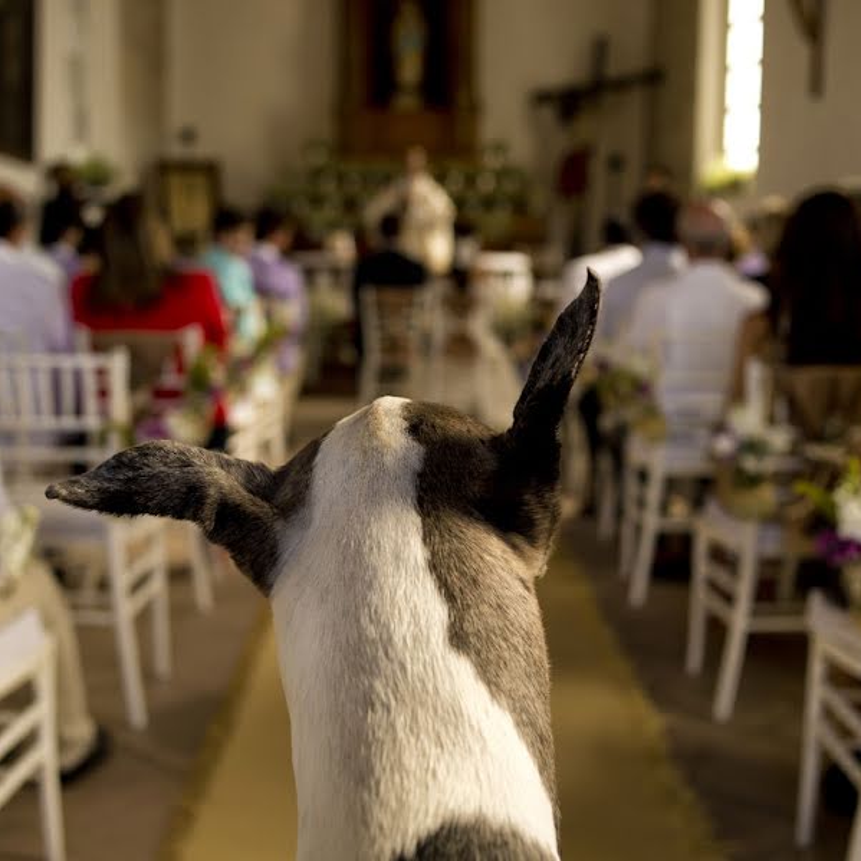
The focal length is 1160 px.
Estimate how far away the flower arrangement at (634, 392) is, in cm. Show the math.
Edge pixels: (630, 361), (630, 432)
Real size: about 23.9 cm
Apparent size = 432 - 361 = 71 px
Depth = focal length * real size / apparent size = 1160 * 23.9 / 71 = 390.5 cm
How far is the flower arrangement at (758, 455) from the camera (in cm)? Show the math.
Edge pixels: (745, 405), (745, 519)
Real size: about 30.0 cm
Apparent size = 519 - 405 = 114 px
Depth = focal length * real size / apparent size = 1160 * 30.0 / 114 = 305.3 cm
